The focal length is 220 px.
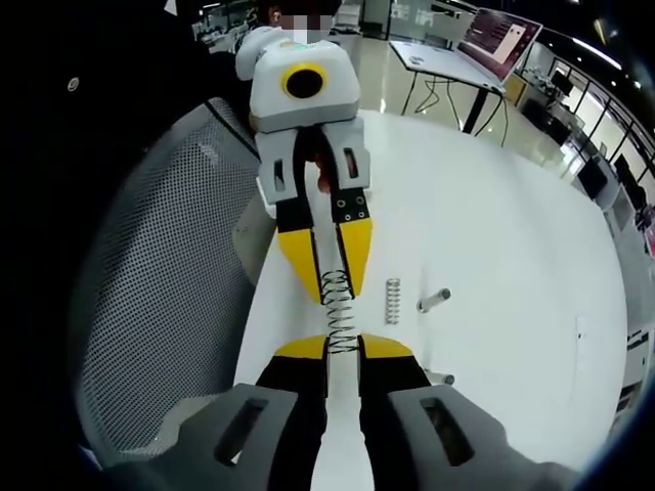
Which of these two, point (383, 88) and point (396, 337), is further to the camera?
point (383, 88)

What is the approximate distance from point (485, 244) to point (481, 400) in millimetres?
226

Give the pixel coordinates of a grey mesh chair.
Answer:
[155, 256]

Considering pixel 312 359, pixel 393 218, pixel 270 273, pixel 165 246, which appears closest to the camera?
pixel 312 359

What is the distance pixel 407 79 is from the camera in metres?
2.30

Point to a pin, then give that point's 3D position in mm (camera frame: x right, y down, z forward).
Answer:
(433,301), at (98, 60, 197)

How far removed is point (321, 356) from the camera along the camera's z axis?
8.5cm

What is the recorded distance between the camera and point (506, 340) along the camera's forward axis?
203 mm

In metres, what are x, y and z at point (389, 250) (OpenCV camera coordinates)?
(0.067, 0.011, 0.269)

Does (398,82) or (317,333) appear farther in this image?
(398,82)

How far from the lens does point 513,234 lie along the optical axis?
0.29 meters

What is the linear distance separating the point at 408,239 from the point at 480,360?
19.0 cm

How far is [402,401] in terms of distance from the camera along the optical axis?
0.158ft

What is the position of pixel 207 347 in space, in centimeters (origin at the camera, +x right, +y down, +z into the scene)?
(-14.9, 12.2, 19.5)

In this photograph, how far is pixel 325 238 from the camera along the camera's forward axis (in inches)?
10.87

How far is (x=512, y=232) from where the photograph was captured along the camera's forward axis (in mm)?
289

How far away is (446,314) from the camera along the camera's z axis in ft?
0.74

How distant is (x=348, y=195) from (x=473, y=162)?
1.303 feet

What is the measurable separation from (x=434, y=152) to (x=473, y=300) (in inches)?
11.51
